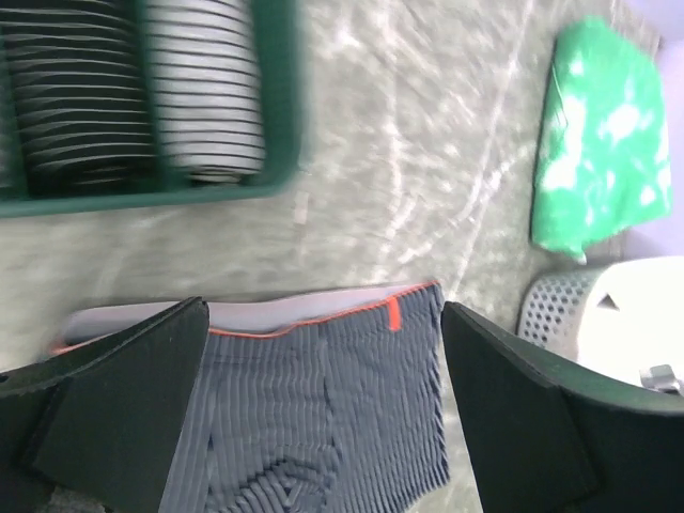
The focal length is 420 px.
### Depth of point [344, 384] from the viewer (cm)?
35.5 cm.

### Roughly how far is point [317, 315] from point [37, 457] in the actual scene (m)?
0.264 m.

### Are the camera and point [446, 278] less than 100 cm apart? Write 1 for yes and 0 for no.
1

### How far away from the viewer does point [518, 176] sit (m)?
0.463 m.

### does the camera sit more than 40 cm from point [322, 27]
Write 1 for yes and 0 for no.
0

